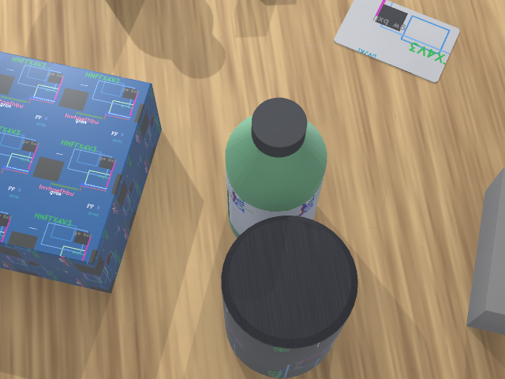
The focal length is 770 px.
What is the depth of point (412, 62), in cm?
59.0
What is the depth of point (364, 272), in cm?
52.8
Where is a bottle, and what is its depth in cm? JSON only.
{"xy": [274, 165], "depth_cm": 42.6}
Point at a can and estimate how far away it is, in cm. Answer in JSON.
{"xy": [286, 294], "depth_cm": 40.8}
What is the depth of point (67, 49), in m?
0.592
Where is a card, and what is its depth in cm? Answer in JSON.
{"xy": [398, 37], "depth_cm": 59.9}
